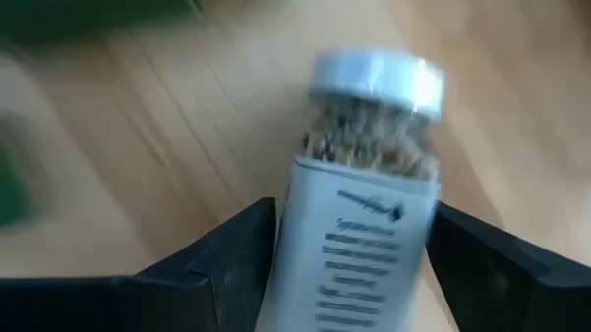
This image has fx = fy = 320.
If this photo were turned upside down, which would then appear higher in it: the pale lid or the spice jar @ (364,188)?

the spice jar

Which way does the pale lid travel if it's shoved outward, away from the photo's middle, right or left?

right

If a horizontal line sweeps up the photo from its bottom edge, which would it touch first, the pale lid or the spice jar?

the spice jar

